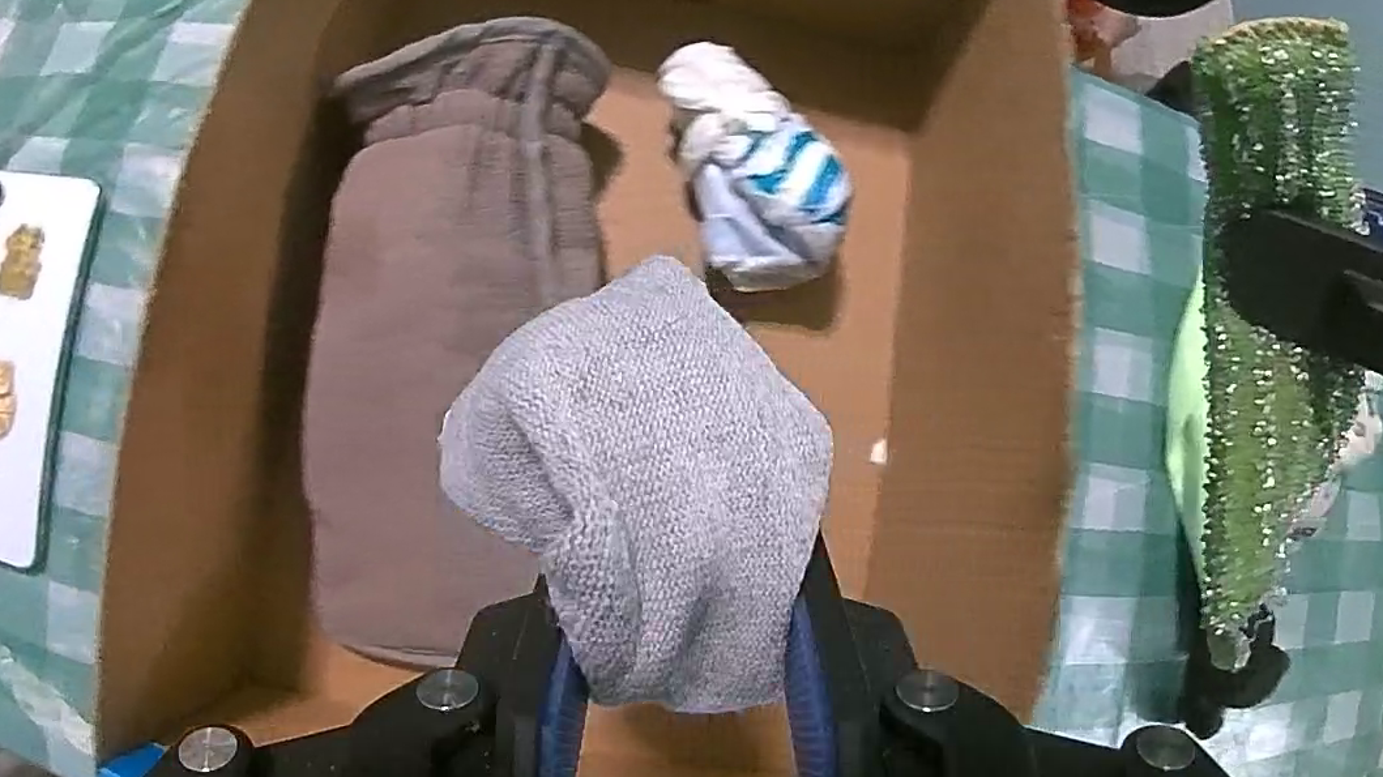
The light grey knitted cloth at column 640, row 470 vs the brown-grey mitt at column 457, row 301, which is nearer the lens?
light grey knitted cloth
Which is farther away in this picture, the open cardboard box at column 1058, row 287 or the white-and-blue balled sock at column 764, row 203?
white-and-blue balled sock
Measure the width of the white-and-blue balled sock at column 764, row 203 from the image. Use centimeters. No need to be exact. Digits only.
5
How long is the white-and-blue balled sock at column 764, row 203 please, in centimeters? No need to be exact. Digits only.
9
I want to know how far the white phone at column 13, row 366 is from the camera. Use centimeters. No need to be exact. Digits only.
24
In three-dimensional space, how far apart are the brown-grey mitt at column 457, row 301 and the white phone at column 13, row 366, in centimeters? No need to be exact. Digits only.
21
